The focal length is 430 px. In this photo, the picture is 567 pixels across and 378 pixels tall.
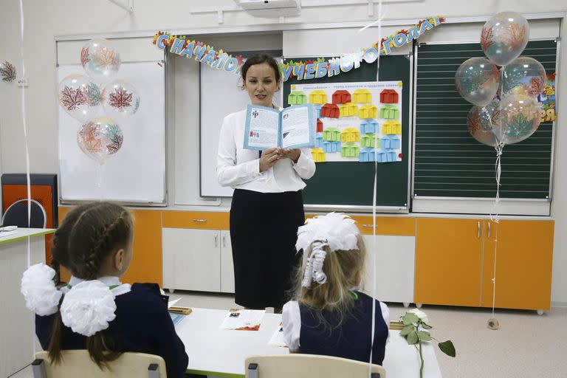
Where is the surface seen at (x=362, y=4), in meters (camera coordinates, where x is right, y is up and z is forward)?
(0.66, 1.55, 3.61)

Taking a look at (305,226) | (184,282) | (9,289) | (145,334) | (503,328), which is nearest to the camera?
(145,334)

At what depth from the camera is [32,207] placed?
3.47 m

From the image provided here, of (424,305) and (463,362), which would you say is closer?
(463,362)

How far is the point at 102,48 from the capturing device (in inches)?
134

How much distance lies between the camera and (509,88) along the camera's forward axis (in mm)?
3021

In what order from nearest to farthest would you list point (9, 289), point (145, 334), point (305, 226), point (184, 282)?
point (145, 334), point (305, 226), point (9, 289), point (184, 282)

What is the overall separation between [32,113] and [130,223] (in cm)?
387

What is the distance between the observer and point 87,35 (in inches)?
160

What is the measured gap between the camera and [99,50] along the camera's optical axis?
11.1ft

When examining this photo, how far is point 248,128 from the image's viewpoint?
6.26 feet

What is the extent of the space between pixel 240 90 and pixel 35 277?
3133 mm

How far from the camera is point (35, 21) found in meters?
4.27

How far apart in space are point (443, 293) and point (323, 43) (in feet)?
7.51

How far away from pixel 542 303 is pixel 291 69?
9.02 feet

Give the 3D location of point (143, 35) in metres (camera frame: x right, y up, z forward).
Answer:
(-1.27, 1.39, 3.91)

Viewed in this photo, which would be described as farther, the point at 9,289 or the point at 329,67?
the point at 329,67

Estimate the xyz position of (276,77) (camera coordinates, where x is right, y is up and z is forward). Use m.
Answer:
(-0.03, 0.52, 1.99)

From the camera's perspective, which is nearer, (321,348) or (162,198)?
(321,348)

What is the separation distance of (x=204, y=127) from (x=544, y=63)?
114 inches

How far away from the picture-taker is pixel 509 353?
277cm

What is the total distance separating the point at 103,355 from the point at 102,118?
2.84 metres

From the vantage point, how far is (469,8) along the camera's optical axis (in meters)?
3.45
